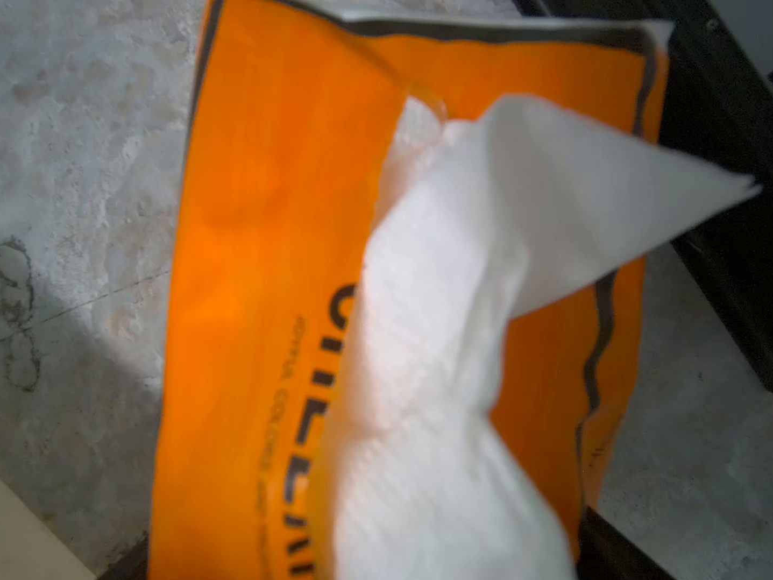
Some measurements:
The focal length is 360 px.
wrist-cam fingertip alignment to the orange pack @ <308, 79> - Left: 1 cm, up: 9 cm
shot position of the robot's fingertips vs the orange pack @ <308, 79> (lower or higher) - Lower
